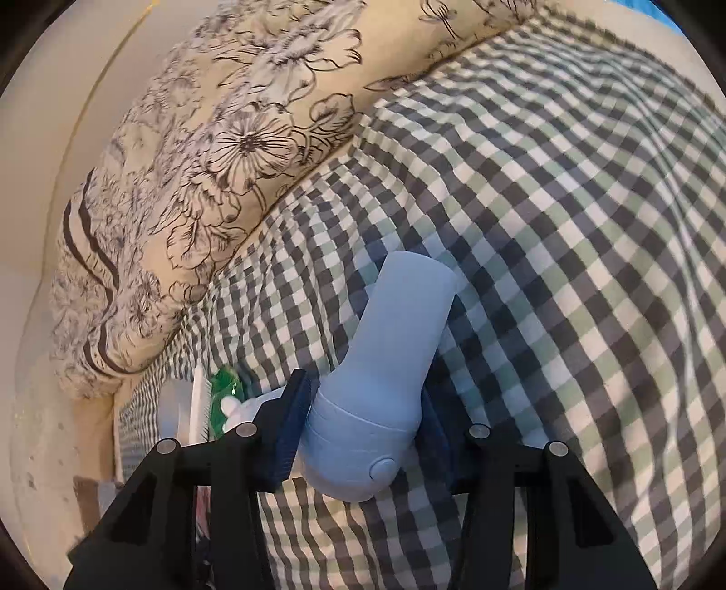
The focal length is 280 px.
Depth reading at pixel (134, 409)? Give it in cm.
39.6
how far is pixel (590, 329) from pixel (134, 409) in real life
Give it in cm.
66.7
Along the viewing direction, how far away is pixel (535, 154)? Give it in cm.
10.3
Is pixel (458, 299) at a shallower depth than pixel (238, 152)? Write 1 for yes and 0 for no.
1
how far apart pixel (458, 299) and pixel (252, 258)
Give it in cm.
18.6
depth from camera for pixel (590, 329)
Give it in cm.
7.9
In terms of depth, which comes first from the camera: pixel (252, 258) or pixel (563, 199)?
pixel (563, 199)
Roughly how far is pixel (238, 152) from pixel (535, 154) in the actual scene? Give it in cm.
22.3
